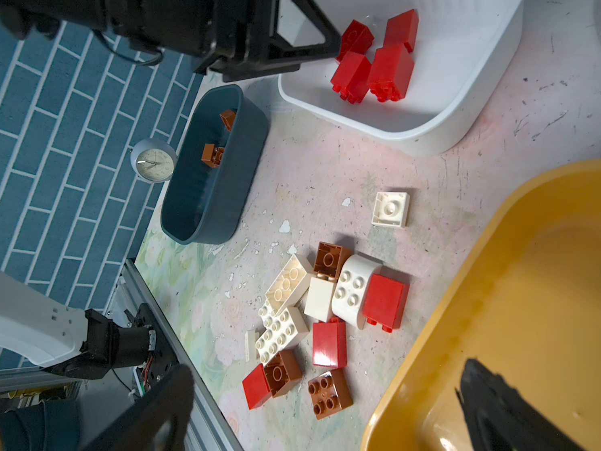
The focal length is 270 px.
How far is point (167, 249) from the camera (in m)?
0.587
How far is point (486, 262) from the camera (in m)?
0.174
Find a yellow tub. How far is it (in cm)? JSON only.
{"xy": [571, 302], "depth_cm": 18.0}
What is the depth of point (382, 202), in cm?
28.0
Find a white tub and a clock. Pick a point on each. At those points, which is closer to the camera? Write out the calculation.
White tub: pixel (466, 1), depth ≈ 26.9 cm
Clock: pixel (152, 155), depth ≈ 57.5 cm
Depths: 26.9 < 57.5
Answer: white tub
